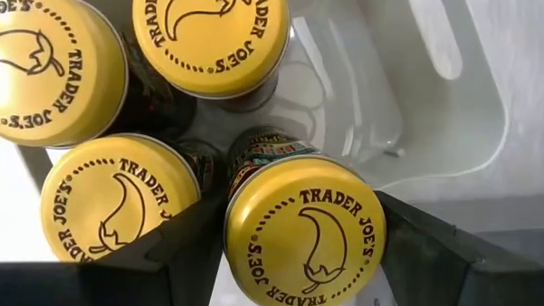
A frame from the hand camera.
the surface at (371, 262) observed depth: 0.086 m
range to the surface at (253, 235): 0.080 m
the surface at (310, 26) depth (from camera): 0.192 m
the surface at (405, 136) vs the surface at (240, 4) nearer: the surface at (240, 4)
the surface at (442, 237) distance from viewpoint: 0.069 m
est. distance the surface at (253, 235) to the surface at (289, 277): 0.017 m
the surface at (289, 277) range from camera: 0.083 m
